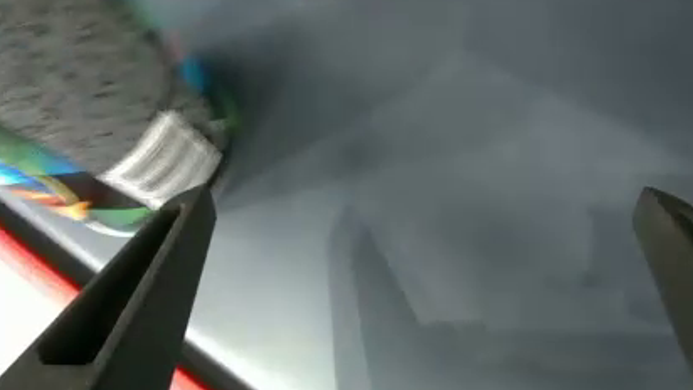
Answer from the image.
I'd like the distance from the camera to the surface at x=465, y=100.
Measured from the camera, the surface at x=465, y=100 is 18.3 cm away.

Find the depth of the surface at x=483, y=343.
The estimated depth of the surface at x=483, y=343 from the camera is 15.6 cm.

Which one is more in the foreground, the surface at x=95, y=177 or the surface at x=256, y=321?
Of the two, the surface at x=95, y=177 and the surface at x=256, y=321, the one nearest the camera is the surface at x=95, y=177.

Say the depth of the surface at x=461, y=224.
The distance from the camera to the surface at x=461, y=224 is 16.9 cm.

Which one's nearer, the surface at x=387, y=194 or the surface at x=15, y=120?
In this photo, of the surface at x=387, y=194 and the surface at x=15, y=120, the one closer to the camera is the surface at x=15, y=120.

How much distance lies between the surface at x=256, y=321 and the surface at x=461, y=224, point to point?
The vector from the surface at x=256, y=321 to the surface at x=461, y=224 has a length of 7.0 cm.

